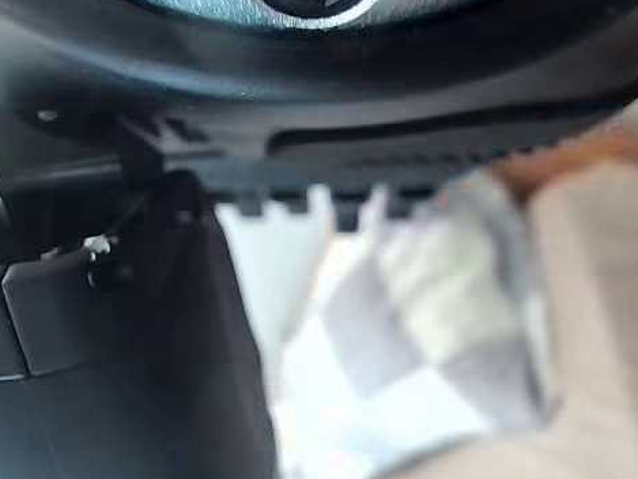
Input: Give me the depth of pixel column 222, row 315. Tell me briefly.
Output: 6.9 centimetres, roughly.
Input: What distance separates pixel column 176, row 402 from pixel column 173, row 158? Tell me briefly.
Output: Estimated: 3.9 centimetres.
Input: Pixel column 72, row 223 and pixel column 222, row 315: distance? Tell me briefly.
Output: Best guess: 2.7 centimetres.
Input: How far off is pixel column 72, row 223 from whoever took this picture? Tell me briefly.
Output: 5.7 centimetres from the camera.
Input: Tell me the distance between the camera and pixel column 208, row 460. Tell me briefly.
Output: Depth: 6.3 centimetres.
Input: Tell me the distance between the camera and pixel column 274, row 150. Tell me briefly.
Output: 6.8 centimetres or so.
